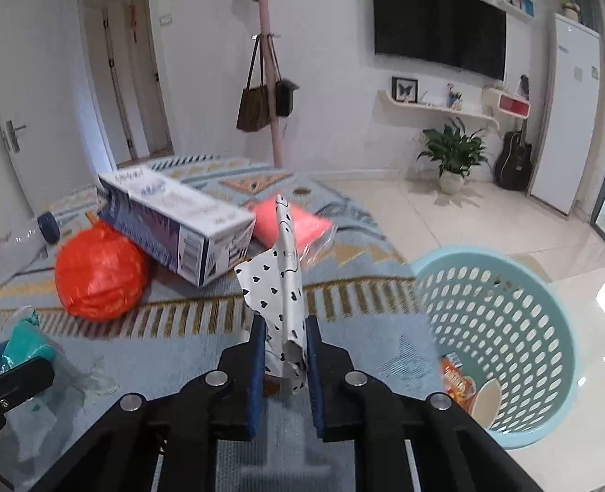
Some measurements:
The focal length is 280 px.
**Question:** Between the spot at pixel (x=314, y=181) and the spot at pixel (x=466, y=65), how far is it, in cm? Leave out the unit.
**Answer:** 193.2

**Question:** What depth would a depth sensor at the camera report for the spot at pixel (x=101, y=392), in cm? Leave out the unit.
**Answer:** 12.1

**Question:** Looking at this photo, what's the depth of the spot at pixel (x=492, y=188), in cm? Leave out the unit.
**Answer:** 187.3

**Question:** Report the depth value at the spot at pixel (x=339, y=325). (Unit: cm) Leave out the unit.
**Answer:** 16.0

